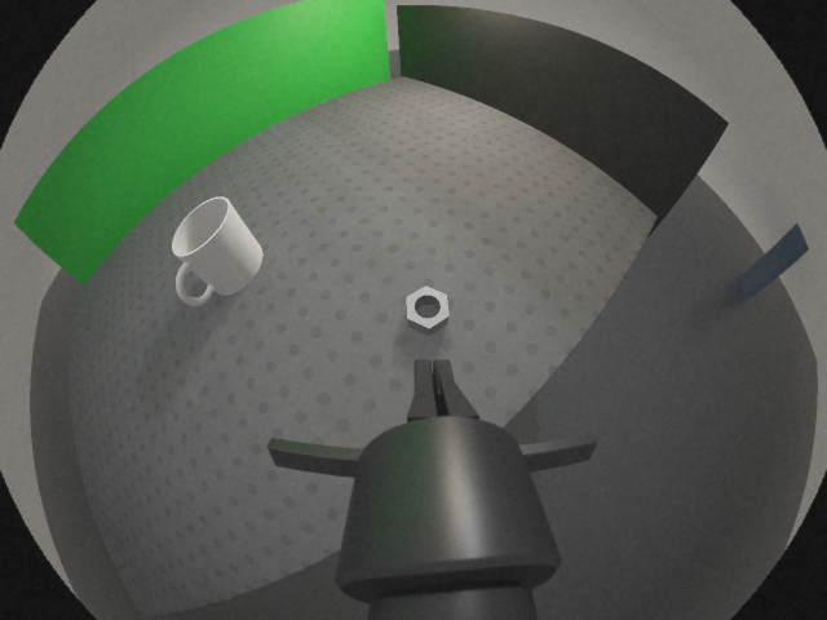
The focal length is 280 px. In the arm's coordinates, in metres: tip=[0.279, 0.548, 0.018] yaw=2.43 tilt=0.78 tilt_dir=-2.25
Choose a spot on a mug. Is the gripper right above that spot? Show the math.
Mug: pixel (220, 253)
Where the gripper would land if lowered straight down: (428, 397)
Offset right in the picture ~ -0.220 m
Offset up in the picture ~ 0.125 m
Picture right, in the arm's axes = (cos(yaw), sin(yaw)) = (cos(2.43), sin(2.43)) = (-0.757, 0.653)
Picture up, in the arm's axes = (-sin(yaw), cos(yaw)) = (-0.653, -0.757)
Move = offset right * picture right + offset up * picture up = -0.220 * (-0.757, 0.653) + 0.125 * (-0.653, -0.757) = (0.085, -0.238) m
New position = tip + move = (0.279, 0.548) + (0.085, -0.238) = (0.364, 0.310) m
Length of the move = sqrt(0.085**2 + (-0.238)**2) = 0.253 m
Lined up (within 0.02 m)? 0.253 >= 0.02, so no
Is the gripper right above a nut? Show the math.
Nut: pixel (432, 300)
Where the gripper would land if lowered straight down: (428, 397)
Offset right in the picture ~ 0.005 m
Offset up in the picture ~ 0.093 m
Picture right, in the arm's axes = (cos(yaw), sin(yaw)) = (cos(2.43), sin(2.43)) = (-0.757, 0.653)
Picture up, in the arm's axes = (-sin(yaw), cos(yaw)) = (-0.653, -0.757)
Move = offset right * picture right + offset up * picture up = 0.005 * (-0.757, 0.653) + 0.093 * (-0.653, -0.757) = (-0.065, -0.067) m
New position = tip + move = (0.279, 0.548) + (-0.065, -0.067) = (0.214, 0.481) m
Length of the move = sqrt((-0.065)**2 + (-0.067)**2) = 0.093 m
Lined up (within 0.02 m)? 0.093 >= 0.02, so no
